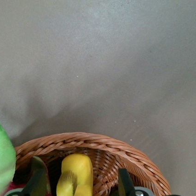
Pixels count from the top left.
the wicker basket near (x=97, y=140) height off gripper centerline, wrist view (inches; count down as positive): -1
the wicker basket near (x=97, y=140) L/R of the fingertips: right
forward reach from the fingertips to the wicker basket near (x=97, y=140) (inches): 1
